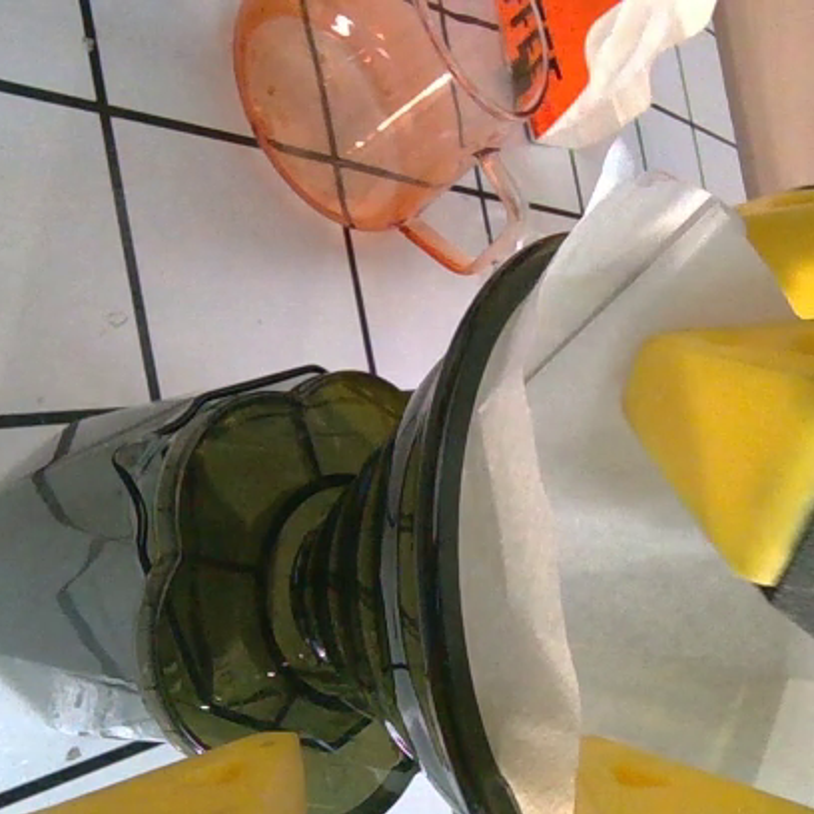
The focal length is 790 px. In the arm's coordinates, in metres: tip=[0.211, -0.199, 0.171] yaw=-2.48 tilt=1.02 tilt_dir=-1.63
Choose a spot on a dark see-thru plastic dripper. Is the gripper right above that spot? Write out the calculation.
Dark see-thru plastic dripper: at (280, 579)
Where the gripper would land: (426, 770)
Offset right in the picture ≈ 0.023 m, ignoring height (the point only appears left of the landing spot because of the viewpoint)
Offset up in the picture ≈ 0.030 m
Picture right, in the arm's axes = (cos(yaw), sin(yaw)) = (cos(-2.48), sin(-2.48)) = (-0.789, -0.614)
Picture up, in the arm's axes = (-sin(yaw), cos(yaw)) = (0.614, -0.789)
Move = offset right × picture right + offset up × picture up = 0.023 × (-0.789, -0.614) + 0.030 × (0.614, -0.789) = (0.000, -0.038) m
Target = tip + move = (0.211, -0.199) + (0.000, -0.038) = (0.211, -0.237) m
Distance to move = √(0.000² + (-0.038)²) = 0.038 m
Lined up (within 0.02 m)? 0.038 ≥ 0.02, so no
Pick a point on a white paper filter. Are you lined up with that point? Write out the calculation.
White paper filter: at (641, 599)
Where the gripper would land: (426, 770)
Offset right in the picture ≈ 0.042 m
Offset up in the picture ≈ 0.023 m
Picture right, in the arm's axes = (cos(yaw), sin(yaw)) = (cos(-2.48), sin(-2.48)) = (-0.789, -0.614)
Picture up, in the arm's axes = (-sin(yaw), cos(yaw)) = (0.614, -0.789)
Move = offset right × picture right + offset up × picture up = 0.042 × (-0.789, -0.614) + 0.023 × (0.614, -0.789) = (-0.019, -0.044) m
Target = tip + move = (0.211, -0.199) + (-0.019, -0.044) = (0.192, -0.243) m
Distance to move = √((-0.019)² + (-0.044)²) = 0.048 m
Lined up (within 0.02 m)? 0.048 ≥ 0.02, so no
